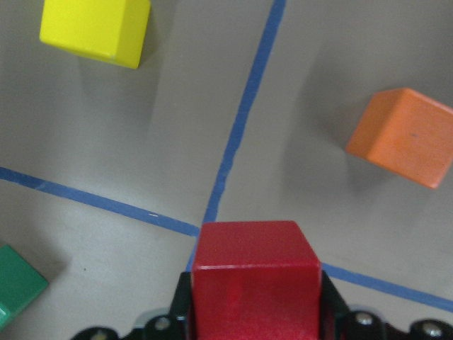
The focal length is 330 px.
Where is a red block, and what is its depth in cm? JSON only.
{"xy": [257, 269], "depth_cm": 12.8}
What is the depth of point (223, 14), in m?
0.24
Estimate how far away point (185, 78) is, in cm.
24.7
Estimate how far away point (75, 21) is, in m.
0.20
